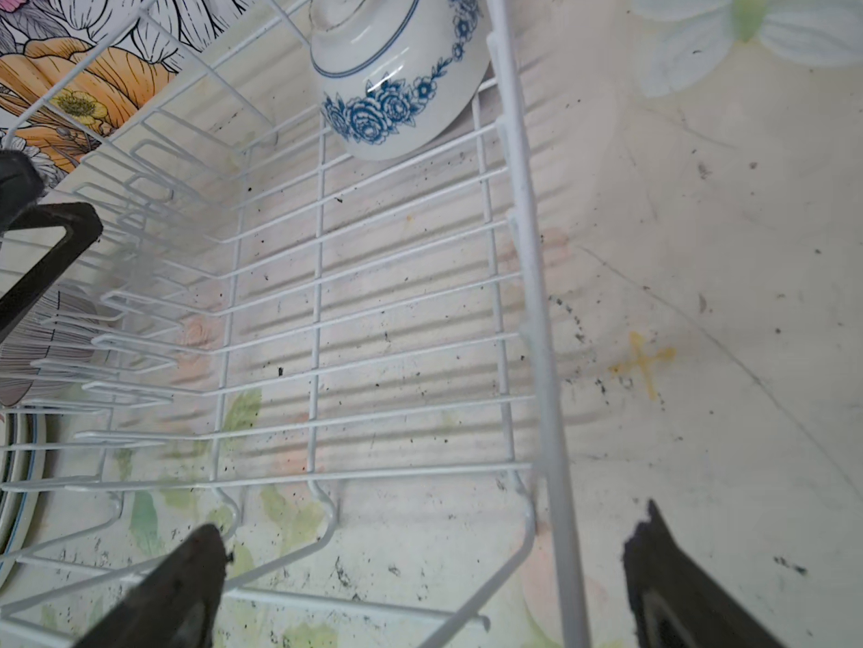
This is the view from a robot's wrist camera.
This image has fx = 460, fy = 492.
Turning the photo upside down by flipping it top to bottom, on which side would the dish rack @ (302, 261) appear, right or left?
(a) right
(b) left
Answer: b
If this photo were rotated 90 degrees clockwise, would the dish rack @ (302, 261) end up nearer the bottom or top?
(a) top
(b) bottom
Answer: a
